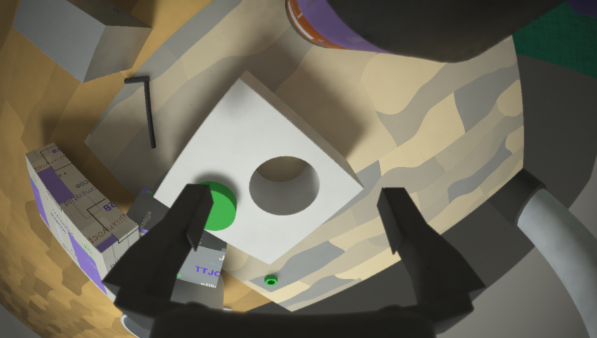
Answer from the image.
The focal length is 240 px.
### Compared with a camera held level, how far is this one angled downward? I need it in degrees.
approximately 60°

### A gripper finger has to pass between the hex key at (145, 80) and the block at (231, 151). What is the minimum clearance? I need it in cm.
approximately 1.9 cm

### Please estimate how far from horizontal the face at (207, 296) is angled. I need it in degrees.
approximately 88°

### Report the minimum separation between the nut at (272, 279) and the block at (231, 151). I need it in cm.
approximately 6.9 cm

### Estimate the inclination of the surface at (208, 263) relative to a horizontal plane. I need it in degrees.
approximately 0°

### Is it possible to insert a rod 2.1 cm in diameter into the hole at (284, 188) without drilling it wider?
yes

